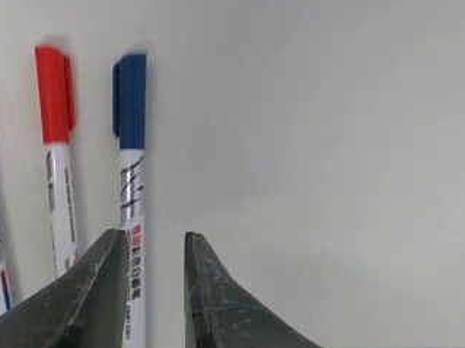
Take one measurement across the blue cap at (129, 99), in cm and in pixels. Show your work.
Actual size: about 4.0 cm
Opposite edges: (129, 54), (129, 149)
Size in pixels = 149 - 54 = 95 px
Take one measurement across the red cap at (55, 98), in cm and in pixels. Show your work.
Actual size: about 4.0 cm
Opposite edges: (51, 46), (60, 141)
Size in pixels = sqrt((60 - 51)^2 + (141 - 46)^2) = 95 px
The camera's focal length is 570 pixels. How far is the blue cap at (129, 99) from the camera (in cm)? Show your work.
Distance = focal length * actual size / size in pixels = 570 * 4.0 / 95 = 24.0 cm
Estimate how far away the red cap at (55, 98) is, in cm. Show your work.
Distance = focal length * actual size / size in pixels = 570 * 4.0 / 95 = 24.0 cm
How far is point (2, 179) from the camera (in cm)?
24.0
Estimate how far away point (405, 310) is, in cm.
25.3
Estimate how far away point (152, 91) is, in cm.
25.0
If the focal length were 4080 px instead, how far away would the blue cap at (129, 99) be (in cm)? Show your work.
Distance = focal length * actual size / size in pixels = 4080 * 4.0 / 95 = 171.8 cm
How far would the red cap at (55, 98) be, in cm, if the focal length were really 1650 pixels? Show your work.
Distance = focal length * actual size / size in pixels = 1650 * 4.0 / 95 = 69.5 cm
